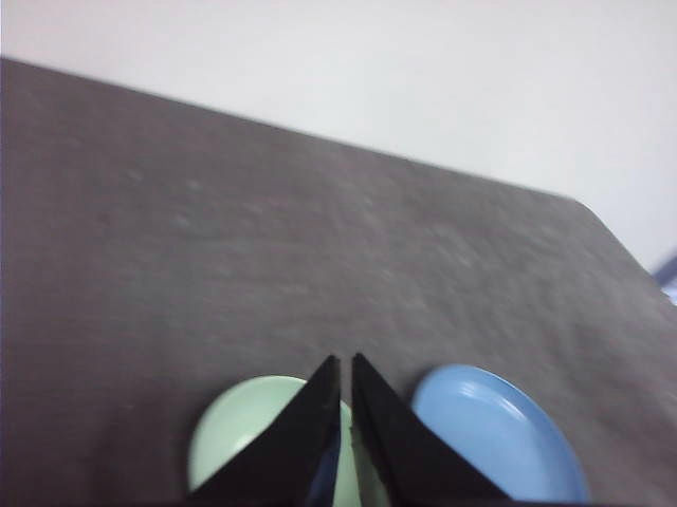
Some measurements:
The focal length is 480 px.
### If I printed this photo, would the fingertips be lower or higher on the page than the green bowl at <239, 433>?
higher

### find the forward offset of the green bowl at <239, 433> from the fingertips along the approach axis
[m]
0.195 m

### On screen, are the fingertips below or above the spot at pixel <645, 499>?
above

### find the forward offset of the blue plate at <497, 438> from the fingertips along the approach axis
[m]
0.303 m

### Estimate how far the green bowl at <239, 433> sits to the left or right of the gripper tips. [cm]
left 8.4 cm

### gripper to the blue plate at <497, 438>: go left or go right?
right

